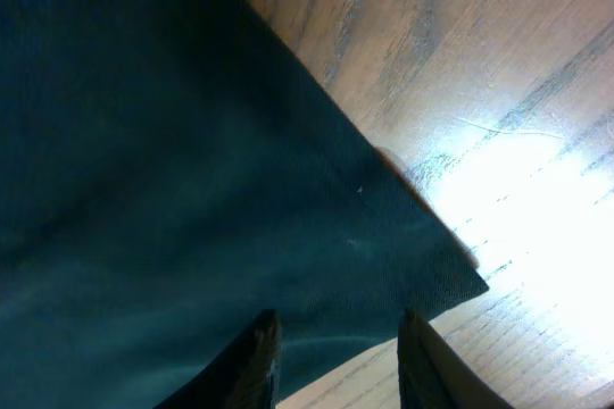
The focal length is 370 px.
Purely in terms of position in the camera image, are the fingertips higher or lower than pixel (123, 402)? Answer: higher
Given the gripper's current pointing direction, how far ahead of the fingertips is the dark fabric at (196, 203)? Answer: about 0.065 m
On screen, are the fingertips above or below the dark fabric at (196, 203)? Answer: below
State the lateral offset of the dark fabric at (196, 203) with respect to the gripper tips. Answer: left 0.059 m
